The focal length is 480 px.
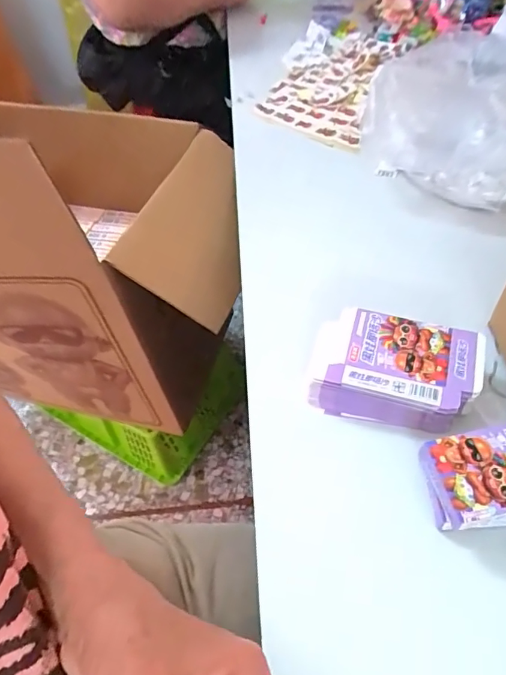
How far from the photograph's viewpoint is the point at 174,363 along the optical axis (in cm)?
95.8

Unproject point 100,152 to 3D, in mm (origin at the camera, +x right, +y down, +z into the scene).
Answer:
(-282, -345, 921)

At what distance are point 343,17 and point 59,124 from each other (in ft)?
2.00

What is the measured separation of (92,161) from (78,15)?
0.85 metres

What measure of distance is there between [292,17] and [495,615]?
46.70 inches

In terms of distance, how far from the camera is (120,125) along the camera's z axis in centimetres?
85.8

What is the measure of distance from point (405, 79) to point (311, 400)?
1.289 feet

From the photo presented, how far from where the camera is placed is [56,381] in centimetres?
88.0

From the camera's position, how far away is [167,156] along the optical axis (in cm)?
86.1

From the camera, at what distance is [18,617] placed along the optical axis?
0.21 meters

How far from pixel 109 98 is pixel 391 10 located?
612 mm

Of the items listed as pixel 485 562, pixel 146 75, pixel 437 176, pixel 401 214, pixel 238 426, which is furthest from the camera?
pixel 238 426

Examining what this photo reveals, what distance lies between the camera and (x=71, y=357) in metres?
0.80

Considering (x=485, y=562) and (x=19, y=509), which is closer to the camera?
(x=19, y=509)

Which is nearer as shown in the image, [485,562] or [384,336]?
[485,562]

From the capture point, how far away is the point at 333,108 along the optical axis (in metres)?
0.77

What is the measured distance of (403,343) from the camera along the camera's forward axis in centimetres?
43.2

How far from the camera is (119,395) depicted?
0.91 meters

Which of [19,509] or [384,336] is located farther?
[384,336]

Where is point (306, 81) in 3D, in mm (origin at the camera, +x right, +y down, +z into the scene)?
(93, -439, 827)

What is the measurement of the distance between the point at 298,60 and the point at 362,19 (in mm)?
216

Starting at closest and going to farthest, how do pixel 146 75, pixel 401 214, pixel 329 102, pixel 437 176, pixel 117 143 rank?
pixel 437 176 → pixel 401 214 → pixel 329 102 → pixel 117 143 → pixel 146 75

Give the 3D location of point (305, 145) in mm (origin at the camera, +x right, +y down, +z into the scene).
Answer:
(84, -304, 759)
